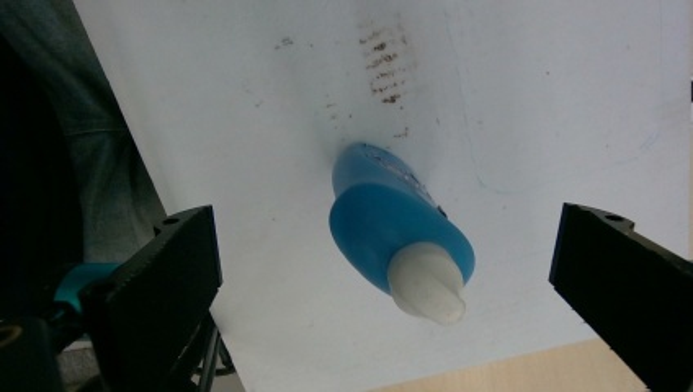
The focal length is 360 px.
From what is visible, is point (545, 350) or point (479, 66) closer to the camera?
point (479, 66)

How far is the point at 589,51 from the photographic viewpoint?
1.016ft

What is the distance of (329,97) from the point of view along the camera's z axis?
320mm

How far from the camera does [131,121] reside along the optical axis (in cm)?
32.4

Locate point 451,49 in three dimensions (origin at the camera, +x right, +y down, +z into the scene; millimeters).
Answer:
(92, -127, 309)

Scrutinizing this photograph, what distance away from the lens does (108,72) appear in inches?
12.30

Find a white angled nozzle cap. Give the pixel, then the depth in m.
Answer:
[425,288], 0.152 m

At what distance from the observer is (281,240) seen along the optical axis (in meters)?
0.357

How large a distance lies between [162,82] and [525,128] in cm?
33.2

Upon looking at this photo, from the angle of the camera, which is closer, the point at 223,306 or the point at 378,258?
the point at 378,258

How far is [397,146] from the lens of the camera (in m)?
0.332

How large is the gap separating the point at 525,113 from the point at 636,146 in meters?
0.114

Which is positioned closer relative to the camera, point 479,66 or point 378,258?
point 378,258

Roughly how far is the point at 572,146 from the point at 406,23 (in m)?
0.193

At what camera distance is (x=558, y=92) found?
1.047 feet

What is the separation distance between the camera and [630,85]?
317 mm

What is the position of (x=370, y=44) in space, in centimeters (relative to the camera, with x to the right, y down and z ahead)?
(2.1, -13.1, 30.8)

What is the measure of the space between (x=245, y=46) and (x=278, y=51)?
29 millimetres
